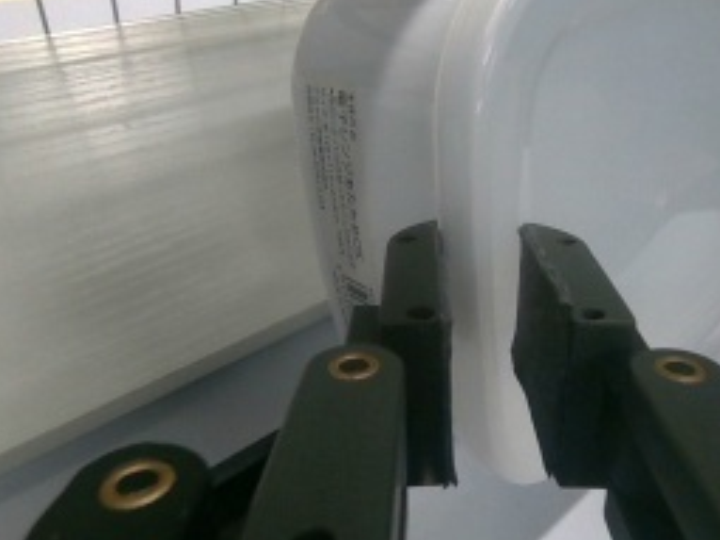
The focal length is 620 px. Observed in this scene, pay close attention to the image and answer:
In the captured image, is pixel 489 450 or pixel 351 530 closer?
pixel 351 530

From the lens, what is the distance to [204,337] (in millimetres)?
178

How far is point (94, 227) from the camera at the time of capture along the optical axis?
0.646 ft

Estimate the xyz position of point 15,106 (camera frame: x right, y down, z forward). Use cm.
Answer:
(-11.5, -5.5, 22.5)

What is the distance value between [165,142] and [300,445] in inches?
7.21

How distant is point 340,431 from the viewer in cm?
6.4

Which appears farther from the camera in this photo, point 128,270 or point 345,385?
point 128,270

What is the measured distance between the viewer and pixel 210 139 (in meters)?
0.228

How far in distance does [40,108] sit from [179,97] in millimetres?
45

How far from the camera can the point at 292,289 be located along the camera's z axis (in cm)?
19.2

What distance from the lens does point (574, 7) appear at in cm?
10.5

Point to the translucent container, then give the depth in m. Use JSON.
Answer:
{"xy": [633, 137], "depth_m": 0.142}

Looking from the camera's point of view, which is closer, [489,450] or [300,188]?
[489,450]

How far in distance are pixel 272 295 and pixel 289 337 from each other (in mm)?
18

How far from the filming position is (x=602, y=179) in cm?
14.1

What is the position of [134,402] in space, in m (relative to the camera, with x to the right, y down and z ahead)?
(-0.058, 0.035, 0.168)

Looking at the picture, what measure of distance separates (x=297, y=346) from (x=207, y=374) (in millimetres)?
28

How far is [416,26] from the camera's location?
0.117m
